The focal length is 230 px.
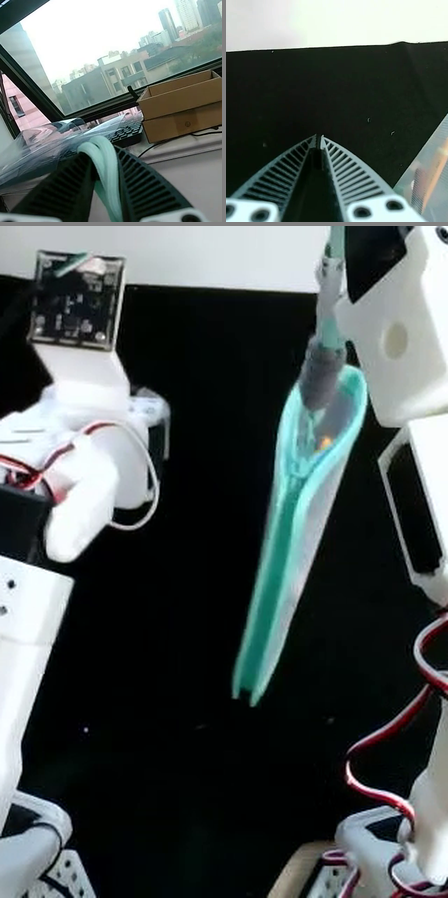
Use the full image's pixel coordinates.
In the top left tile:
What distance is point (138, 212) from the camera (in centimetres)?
8.4

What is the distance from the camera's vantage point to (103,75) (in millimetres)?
727

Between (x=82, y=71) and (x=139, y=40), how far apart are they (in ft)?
0.66

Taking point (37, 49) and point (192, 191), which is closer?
point (192, 191)

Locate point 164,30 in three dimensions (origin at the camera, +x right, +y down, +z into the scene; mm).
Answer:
(148, -222, 640)

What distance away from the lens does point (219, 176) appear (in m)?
0.43

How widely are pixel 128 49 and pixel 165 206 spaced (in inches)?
25.02

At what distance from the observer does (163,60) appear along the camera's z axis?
668 mm

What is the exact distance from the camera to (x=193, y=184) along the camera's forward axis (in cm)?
44.3

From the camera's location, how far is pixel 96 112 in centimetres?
74.2

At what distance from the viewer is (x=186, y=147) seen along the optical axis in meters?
0.41

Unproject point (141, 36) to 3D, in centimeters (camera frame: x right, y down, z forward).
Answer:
(8.8, -21.0, 66.0)

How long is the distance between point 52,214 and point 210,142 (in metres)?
0.36

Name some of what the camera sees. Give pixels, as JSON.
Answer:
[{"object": "big window", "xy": [107, 44]}, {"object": "black keyboard", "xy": [127, 134]}]

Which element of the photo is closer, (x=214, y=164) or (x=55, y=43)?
(x=214, y=164)

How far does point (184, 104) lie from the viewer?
395 mm

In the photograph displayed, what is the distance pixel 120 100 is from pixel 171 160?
0.31 meters

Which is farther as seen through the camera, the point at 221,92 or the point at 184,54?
the point at 184,54
